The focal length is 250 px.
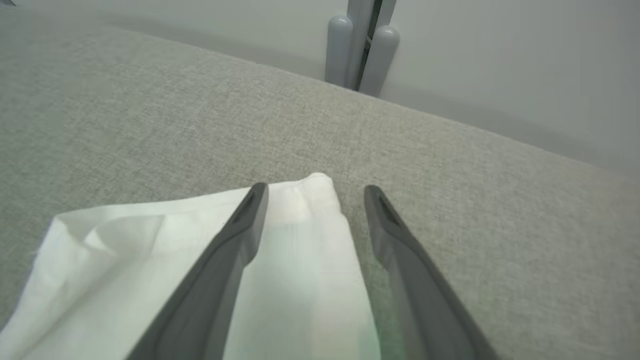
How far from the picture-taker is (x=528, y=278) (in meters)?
0.122

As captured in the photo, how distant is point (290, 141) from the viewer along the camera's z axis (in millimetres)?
154

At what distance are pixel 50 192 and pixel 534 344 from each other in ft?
0.807

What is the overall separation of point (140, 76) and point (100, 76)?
0.086 feet

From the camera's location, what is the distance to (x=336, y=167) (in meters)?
0.148

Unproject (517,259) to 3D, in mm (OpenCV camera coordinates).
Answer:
(105, 44, 127)

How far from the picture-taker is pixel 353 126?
0.552ft

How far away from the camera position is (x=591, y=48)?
252 mm

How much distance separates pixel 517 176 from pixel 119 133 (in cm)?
25.1

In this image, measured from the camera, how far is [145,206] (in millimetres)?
119

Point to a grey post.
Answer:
(360,50)

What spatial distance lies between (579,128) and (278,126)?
0.403m

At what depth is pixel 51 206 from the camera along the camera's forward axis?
11.5 centimetres

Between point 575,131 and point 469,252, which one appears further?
point 575,131

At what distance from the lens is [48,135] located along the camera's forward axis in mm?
135

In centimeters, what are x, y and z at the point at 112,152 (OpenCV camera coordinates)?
(-11.6, -1.3, 13.4)

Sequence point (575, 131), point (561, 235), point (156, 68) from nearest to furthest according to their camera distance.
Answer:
point (561, 235) → point (156, 68) → point (575, 131)

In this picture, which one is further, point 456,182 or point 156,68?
point 156,68
